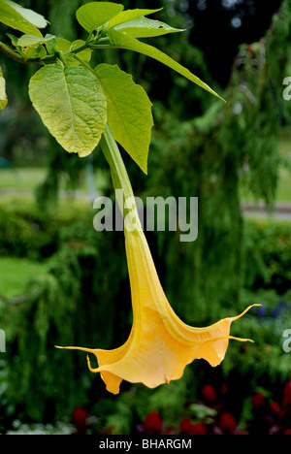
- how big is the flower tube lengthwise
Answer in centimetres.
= 25.0
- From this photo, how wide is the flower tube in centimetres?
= 17.8
